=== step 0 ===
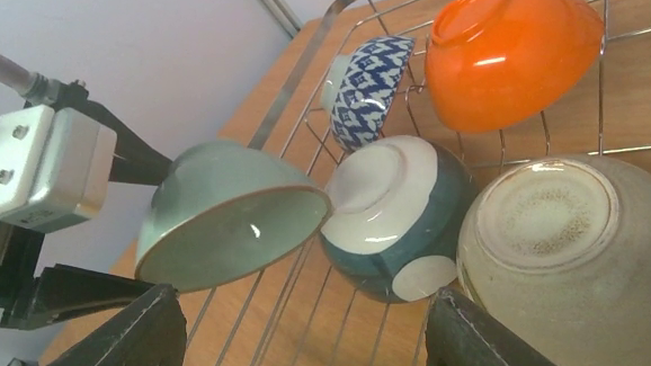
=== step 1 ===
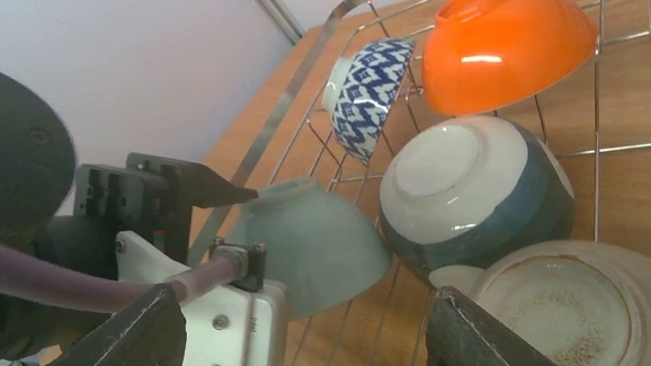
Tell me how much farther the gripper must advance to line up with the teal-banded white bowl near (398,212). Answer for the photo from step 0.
0.146 m.
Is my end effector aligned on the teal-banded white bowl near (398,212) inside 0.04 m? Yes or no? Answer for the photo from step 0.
No.
